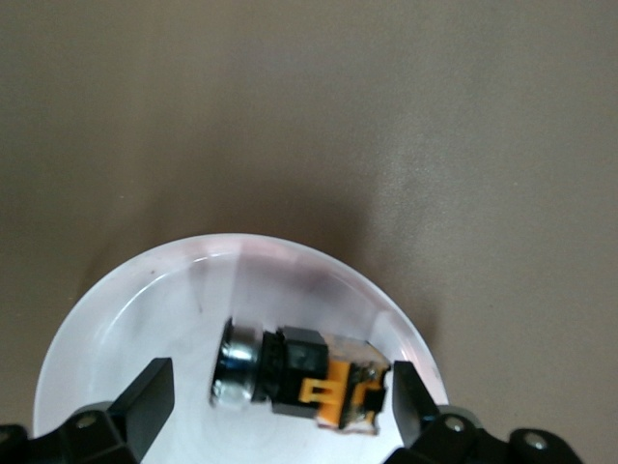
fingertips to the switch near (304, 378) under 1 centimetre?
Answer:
no
